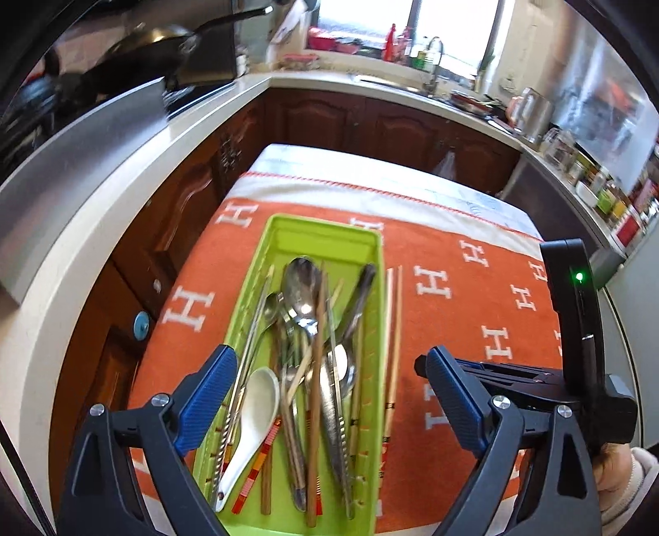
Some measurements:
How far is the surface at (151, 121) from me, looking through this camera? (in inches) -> 9.8
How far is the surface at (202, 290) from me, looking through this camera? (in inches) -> 9.4
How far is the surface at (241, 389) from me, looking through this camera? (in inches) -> 7.0
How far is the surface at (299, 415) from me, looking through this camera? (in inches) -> 7.1
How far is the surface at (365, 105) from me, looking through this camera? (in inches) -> 29.2
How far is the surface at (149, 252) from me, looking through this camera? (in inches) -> 11.0
